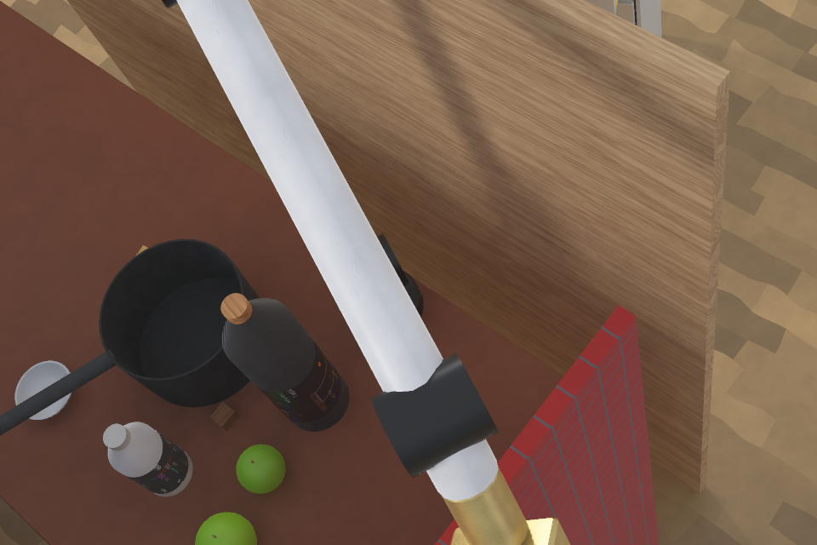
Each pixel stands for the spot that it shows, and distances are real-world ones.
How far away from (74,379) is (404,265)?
0.915 metres

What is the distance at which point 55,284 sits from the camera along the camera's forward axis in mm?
1654

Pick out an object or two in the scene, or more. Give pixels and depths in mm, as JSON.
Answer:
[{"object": "pot", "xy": [162, 329], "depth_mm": 1577}, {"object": "bottle", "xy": [148, 458], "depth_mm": 1370}]

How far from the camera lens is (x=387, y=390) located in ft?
2.957

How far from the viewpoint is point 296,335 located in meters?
1.274

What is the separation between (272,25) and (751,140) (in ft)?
4.134

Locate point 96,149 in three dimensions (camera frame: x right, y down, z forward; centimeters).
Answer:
(-48.5, -19.1, 174.7)

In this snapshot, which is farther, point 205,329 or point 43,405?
point 205,329

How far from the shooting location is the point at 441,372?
0.889 m

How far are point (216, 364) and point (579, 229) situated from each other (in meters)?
0.492

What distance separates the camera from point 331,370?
4.605ft

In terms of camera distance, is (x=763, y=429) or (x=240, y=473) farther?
(x=763, y=429)

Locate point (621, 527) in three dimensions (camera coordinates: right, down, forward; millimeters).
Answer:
(306, 366, 1615)

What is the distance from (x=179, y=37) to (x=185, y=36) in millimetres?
40

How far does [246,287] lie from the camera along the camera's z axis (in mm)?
1467

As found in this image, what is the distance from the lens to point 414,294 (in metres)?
1.479

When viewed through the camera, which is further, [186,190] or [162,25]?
[162,25]

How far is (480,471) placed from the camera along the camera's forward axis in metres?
0.911
